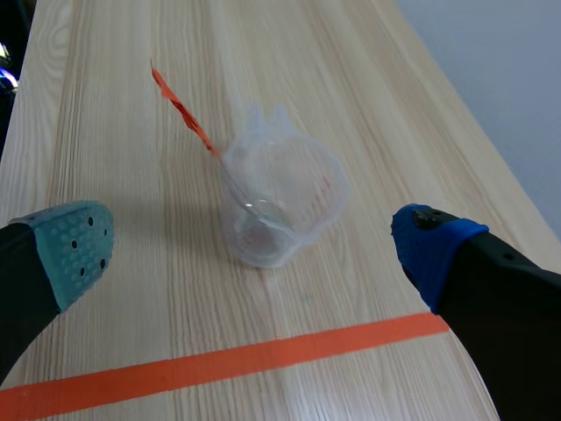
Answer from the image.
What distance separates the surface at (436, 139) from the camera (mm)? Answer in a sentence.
The surface at (436, 139) lies at roughly 477 millimetres from the camera.

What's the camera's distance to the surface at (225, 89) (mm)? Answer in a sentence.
From the lens, the surface at (225, 89) is about 405 millimetres away.

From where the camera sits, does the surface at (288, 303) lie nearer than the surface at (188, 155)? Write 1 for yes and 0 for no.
1

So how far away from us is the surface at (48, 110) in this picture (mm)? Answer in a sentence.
The surface at (48, 110) lies at roughly 316 millimetres from the camera.

